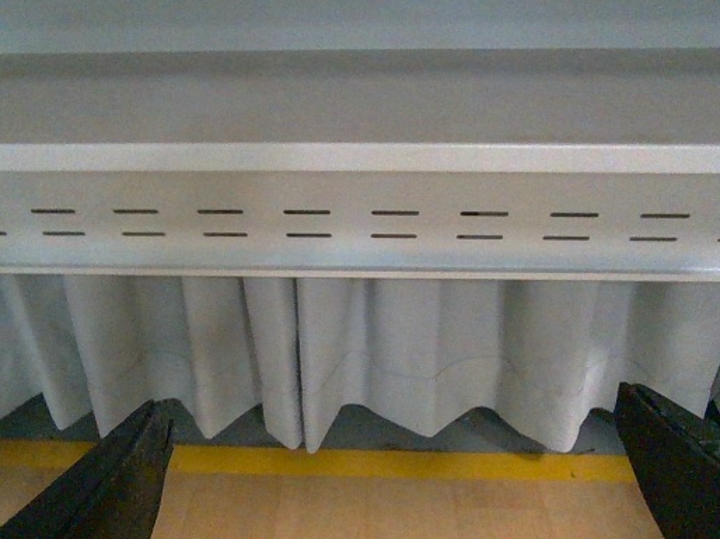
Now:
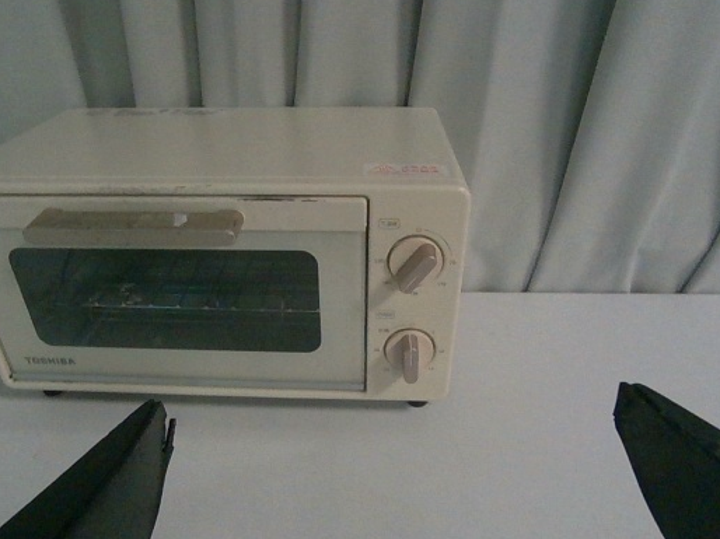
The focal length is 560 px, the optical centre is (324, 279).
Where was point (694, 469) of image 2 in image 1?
on the gripper
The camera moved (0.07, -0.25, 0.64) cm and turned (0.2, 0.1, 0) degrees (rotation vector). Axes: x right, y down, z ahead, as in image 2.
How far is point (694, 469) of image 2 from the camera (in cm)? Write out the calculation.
Same point in image 1: it moves with the camera, so can't triangulate
Depth ≈ 8.1 cm
